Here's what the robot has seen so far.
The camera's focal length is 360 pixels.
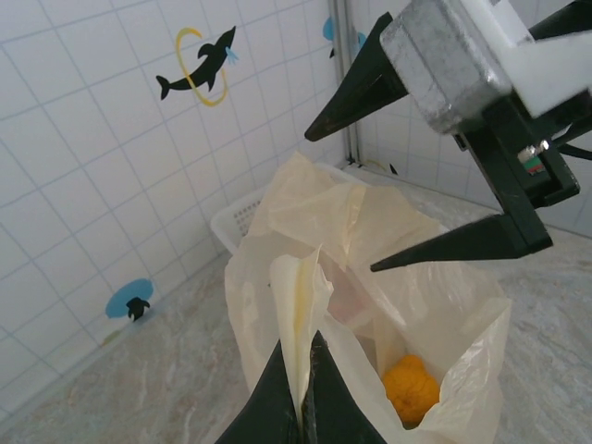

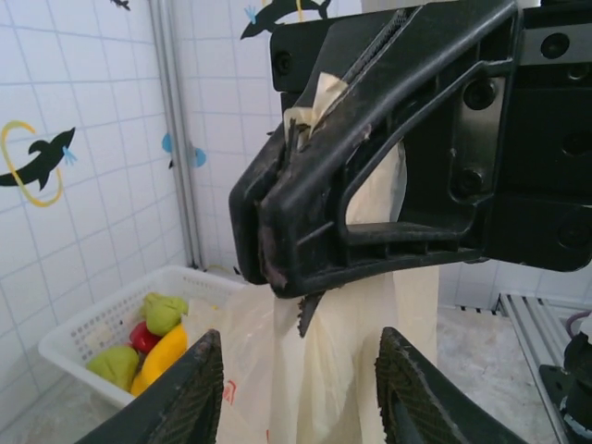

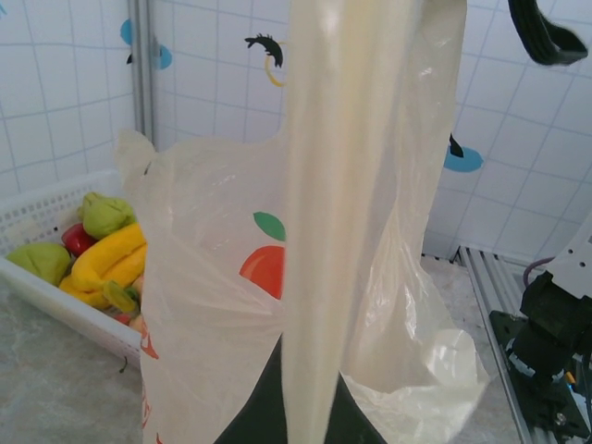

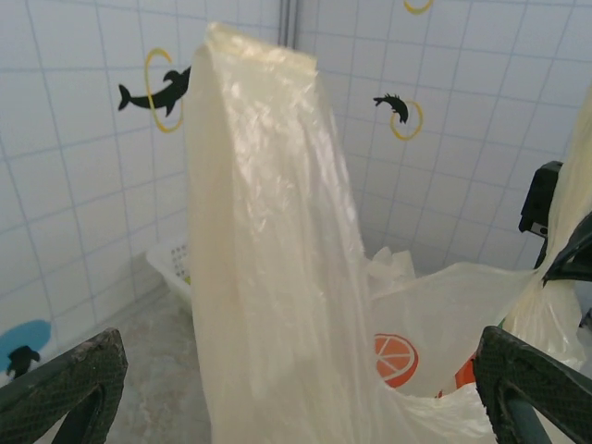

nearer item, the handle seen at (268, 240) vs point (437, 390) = The handle seen at (268, 240).
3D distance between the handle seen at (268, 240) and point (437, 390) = 19 centimetres.
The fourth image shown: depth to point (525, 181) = 70 centimetres.
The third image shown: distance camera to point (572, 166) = 67 centimetres.
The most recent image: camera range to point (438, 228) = 81 centimetres.
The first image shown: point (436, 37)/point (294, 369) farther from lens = Point (436, 37).
